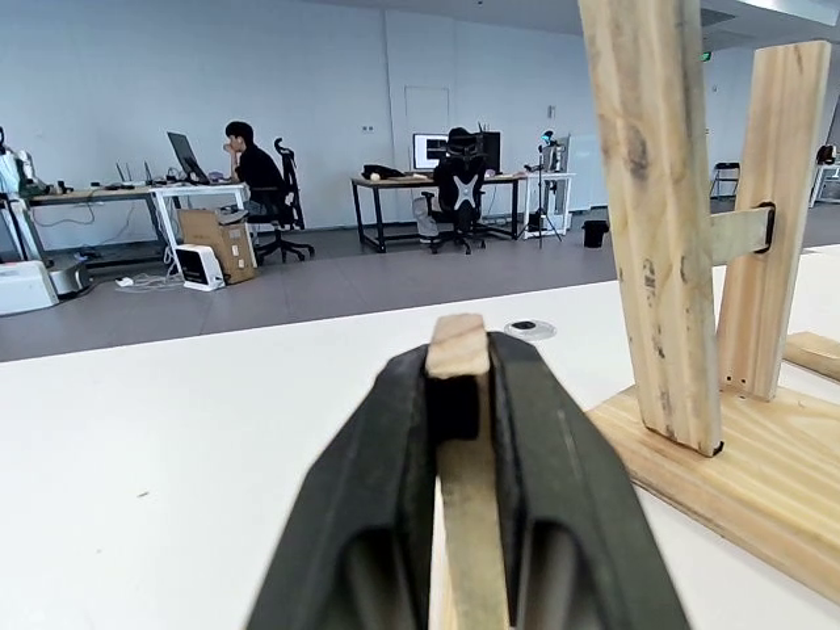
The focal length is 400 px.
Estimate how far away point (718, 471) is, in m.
0.19
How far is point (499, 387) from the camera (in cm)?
7.3
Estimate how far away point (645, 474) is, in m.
0.21
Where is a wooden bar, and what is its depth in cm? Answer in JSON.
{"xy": [789, 72], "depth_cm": 20.0}
